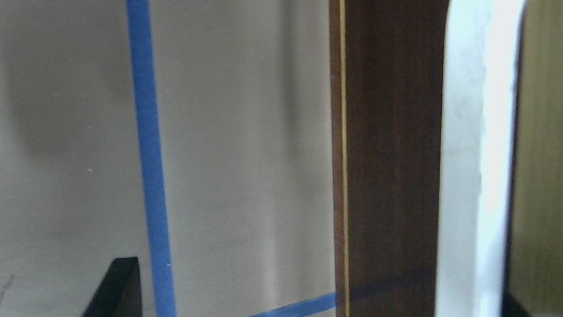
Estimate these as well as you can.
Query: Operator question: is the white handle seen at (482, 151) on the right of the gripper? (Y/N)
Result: Y
